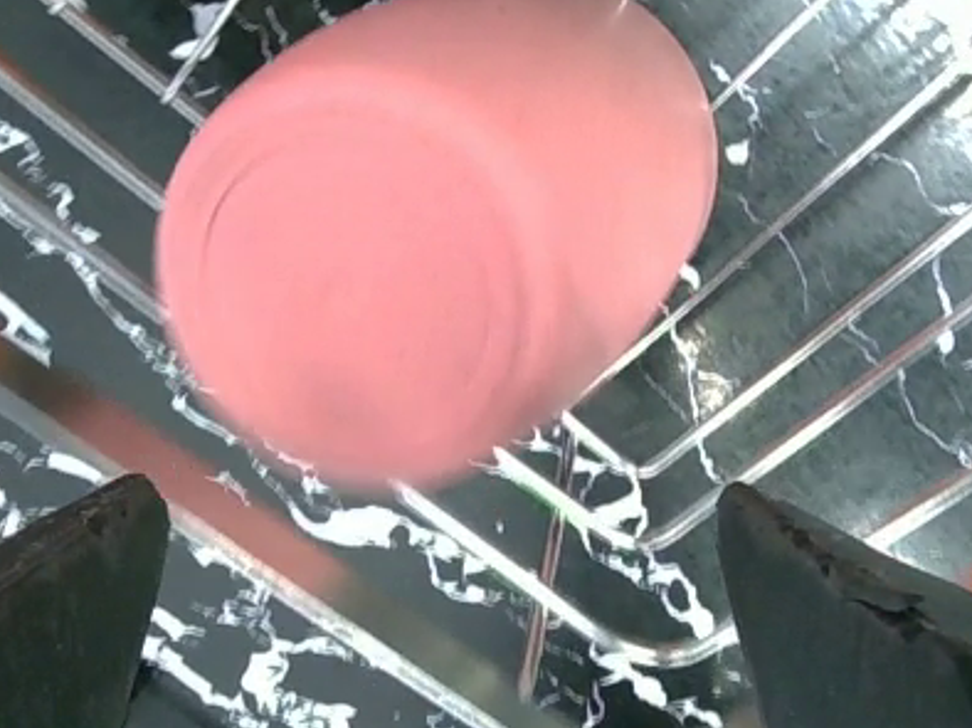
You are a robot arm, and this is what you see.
The gap between the jaw tips and the pink cup located at [437, 225] is about 5.6 cm.
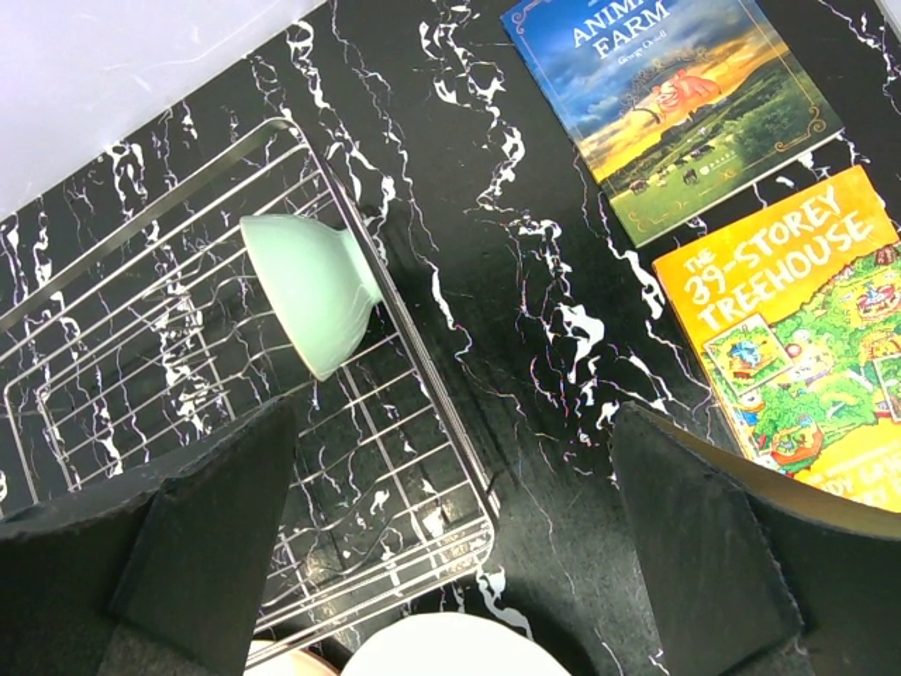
The gap between the jaw tips and the mint-green bowl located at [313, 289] is about 20.6 cm.
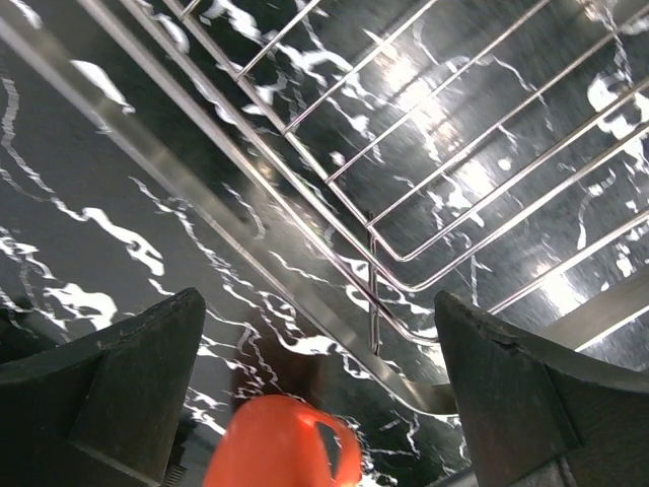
The gap between the jaw tips and the mug is about 12.5 cm.
